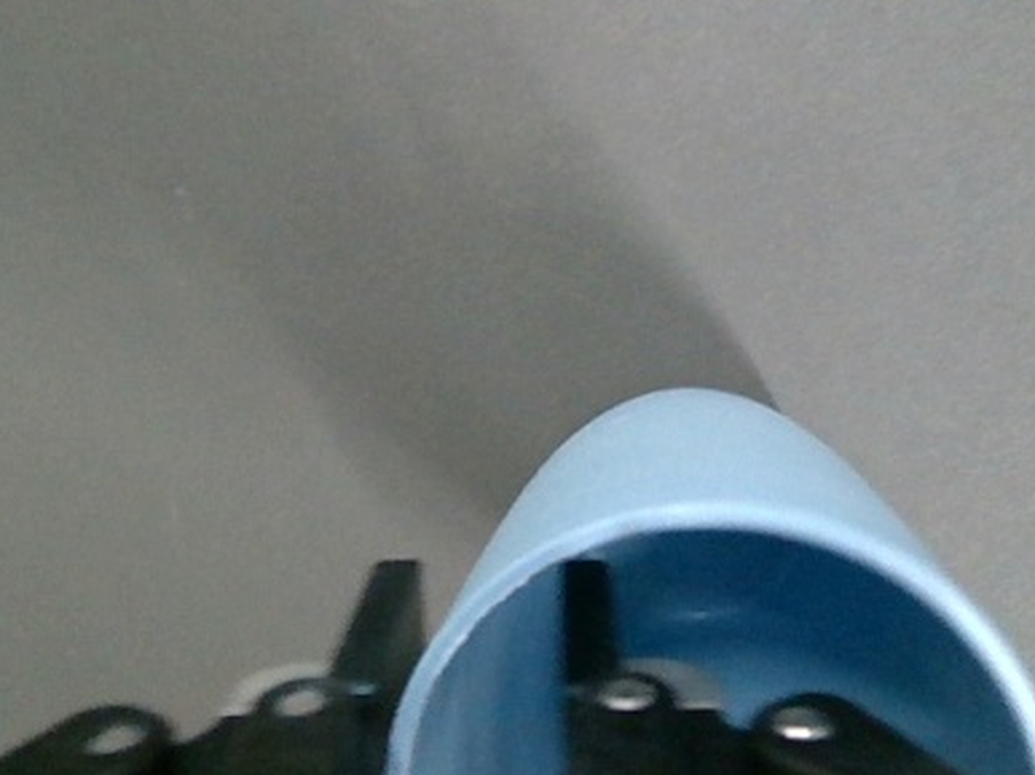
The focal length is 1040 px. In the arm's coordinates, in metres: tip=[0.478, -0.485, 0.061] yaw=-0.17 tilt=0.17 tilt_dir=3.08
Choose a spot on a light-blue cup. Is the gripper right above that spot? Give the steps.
Light-blue cup: pixel (768, 572)
Spot straight below the gripper: (492, 667)
Gap right in the image ~ 0.045 m
Gap up in the image ~ -0.007 m, after correcting for the viewing angle (in raw pixels, the point is above the landing spot)
Image right, in the arm's axes = (cos(yaw), sin(yaw)) = (cos(-0.17), sin(-0.17)) = (0.986, -0.169)
Image up, in the arm's axes = (-sin(yaw), cos(yaw)) = (0.169, 0.986)
Move = gap right * image right + gap up * image up = 0.045 * (0.986, -0.169) + (-0.007) * (0.169, 0.986) = (0.043, -0.015) m
New position = tip + move = (0.478, -0.485) + (0.043, -0.015) = (0.521, -0.500) m
Distance to move = sqrt(0.043**2 + (-0.015)**2) = 0.046 m
Lined up (within 0.02 m)? 0.046 >= 0.02, so no
